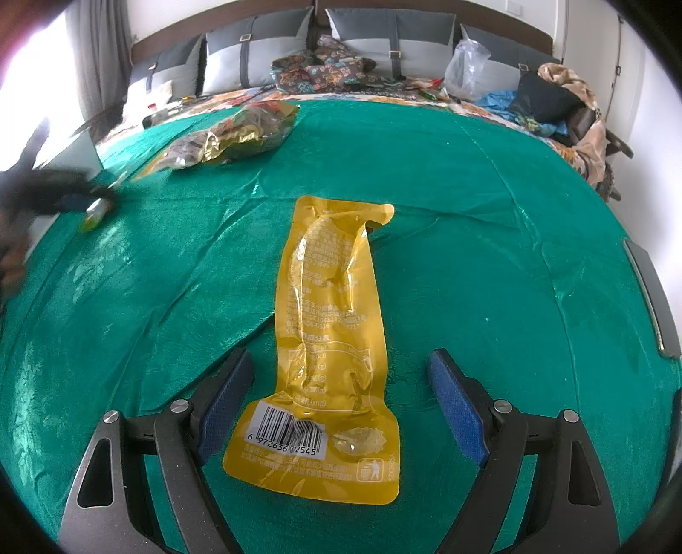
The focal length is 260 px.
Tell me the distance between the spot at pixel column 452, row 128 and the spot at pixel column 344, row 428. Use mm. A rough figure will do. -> Straight line: 414mm.
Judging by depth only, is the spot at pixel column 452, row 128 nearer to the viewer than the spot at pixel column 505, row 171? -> No
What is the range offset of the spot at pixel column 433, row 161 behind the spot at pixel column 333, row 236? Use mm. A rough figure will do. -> About 107mm.
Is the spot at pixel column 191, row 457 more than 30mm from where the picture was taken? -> Yes
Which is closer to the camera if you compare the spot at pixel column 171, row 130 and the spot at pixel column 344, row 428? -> The spot at pixel column 344, row 428 sits closer.
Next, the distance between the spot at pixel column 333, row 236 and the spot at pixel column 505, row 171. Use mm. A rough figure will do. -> About 249mm.
